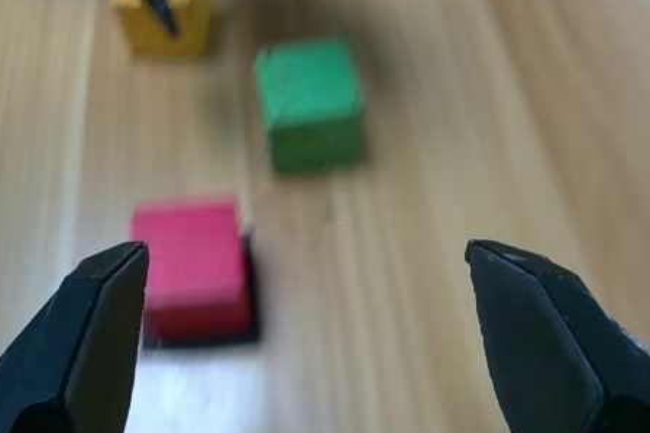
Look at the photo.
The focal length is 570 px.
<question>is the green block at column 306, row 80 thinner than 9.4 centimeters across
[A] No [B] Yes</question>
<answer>B</answer>
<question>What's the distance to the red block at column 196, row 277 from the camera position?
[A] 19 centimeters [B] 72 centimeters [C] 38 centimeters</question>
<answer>A</answer>
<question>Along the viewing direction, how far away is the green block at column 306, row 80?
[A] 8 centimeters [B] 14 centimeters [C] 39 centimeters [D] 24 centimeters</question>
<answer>D</answer>
